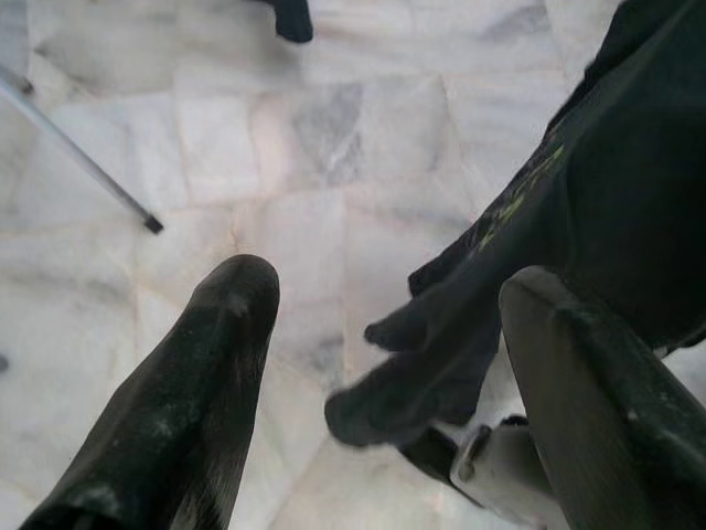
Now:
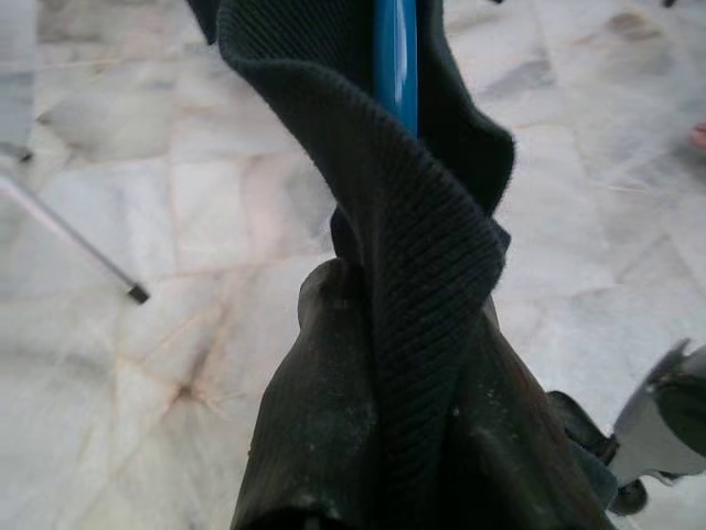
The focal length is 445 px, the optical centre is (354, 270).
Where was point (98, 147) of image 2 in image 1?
[101, 80]
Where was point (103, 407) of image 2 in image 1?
[126, 328]
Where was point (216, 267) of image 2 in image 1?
[228, 200]
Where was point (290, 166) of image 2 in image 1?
[297, 104]
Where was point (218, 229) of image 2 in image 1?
[228, 163]
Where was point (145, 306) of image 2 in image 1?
[160, 235]
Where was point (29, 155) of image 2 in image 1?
[30, 86]
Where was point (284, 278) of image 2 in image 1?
[293, 211]
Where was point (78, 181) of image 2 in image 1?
[84, 114]
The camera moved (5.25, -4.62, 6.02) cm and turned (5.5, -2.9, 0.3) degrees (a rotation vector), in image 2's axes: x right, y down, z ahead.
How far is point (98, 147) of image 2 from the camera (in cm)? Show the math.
Match in image 1: (101, 80)
Lens distortion: small
With the camera's turn undone = (101, 80) rotated by (-5.5, 2.9, -0.3) degrees = (137, 134)
Shift in x = 137 - 98 = 39 px
Pixels from centre = 137 - 354 = -217 px
Depth = (focal length * move right - pixels from centre * move ahead) / shift = (445 * 5.25 - (-217) * 6.02) / 39 = (2336.25 - (-1306.34)) / 39 = 3642.59 / 39 = 93.4 cm
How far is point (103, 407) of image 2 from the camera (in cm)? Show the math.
Match in image 1: (126, 328)
Lens distortion: small
With the camera's turn undone = (126, 328) rotated by (-5.5, 2.9, -0.3) degrees = (151, 371)
Shift in x = 151 - 103 = 48 px
Pixels from centre = 151 - 354 = -203 px
Depth = (focal length * move right - pixels from centre * move ahead) / shift = (445 * 5.25 - (-203) * 6.02) / 48 = (2336.25 - (-1222.06)) / 48 = 3558.31 / 48 = 74.1 cm
